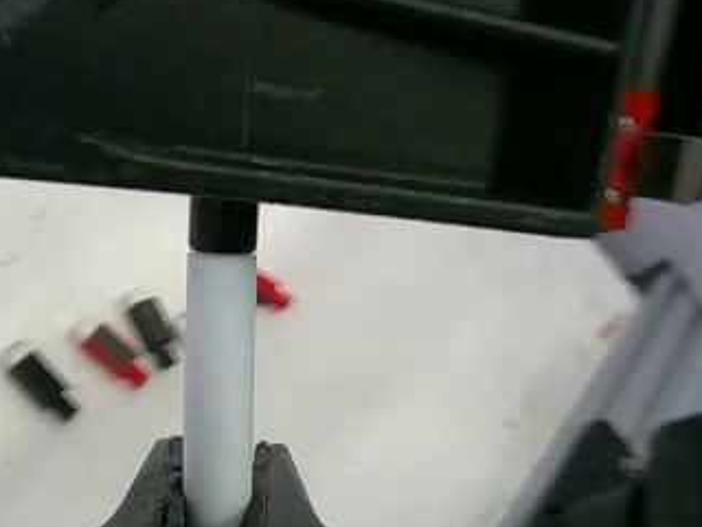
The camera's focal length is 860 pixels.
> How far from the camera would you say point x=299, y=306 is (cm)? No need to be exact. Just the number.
47
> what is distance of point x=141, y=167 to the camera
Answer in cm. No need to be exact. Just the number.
8
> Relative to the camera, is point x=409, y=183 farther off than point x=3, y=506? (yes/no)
No.
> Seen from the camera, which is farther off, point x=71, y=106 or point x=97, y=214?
point x=97, y=214
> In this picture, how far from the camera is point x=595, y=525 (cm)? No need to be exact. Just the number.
44
